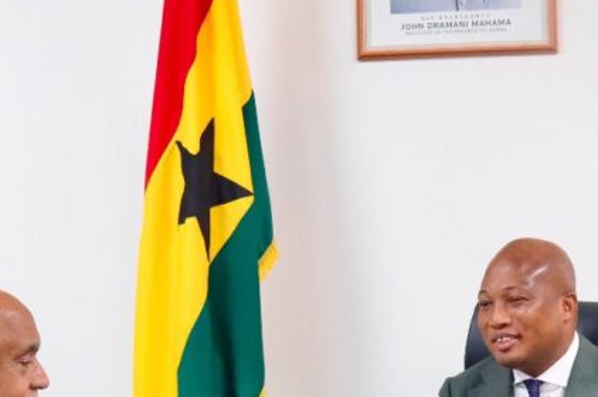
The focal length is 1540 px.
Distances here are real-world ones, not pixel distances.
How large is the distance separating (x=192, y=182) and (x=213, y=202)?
8 cm

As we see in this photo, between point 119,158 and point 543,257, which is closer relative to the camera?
point 543,257

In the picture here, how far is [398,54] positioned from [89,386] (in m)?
1.38

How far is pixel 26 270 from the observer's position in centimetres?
472

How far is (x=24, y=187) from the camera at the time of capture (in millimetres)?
4716

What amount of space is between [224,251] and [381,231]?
1.60 feet

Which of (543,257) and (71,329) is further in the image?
(71,329)

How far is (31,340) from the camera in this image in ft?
8.62

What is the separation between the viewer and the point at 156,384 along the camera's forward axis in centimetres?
425

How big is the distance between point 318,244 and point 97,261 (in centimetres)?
69

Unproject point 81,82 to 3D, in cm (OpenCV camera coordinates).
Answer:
(-66, -35, 467)

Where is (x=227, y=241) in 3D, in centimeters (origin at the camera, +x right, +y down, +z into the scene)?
(-20, 12, 430)

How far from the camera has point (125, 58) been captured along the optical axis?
4.65 m

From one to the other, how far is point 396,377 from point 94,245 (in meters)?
1.00

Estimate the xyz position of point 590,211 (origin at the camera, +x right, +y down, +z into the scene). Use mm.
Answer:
(820, 39, 4355)

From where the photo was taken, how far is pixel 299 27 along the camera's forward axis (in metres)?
4.54

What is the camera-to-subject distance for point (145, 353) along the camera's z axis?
426 centimetres

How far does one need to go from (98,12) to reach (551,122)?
4.59ft

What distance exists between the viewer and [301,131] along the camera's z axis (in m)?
4.54

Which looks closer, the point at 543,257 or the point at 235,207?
the point at 543,257

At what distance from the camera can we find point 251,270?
4.29m
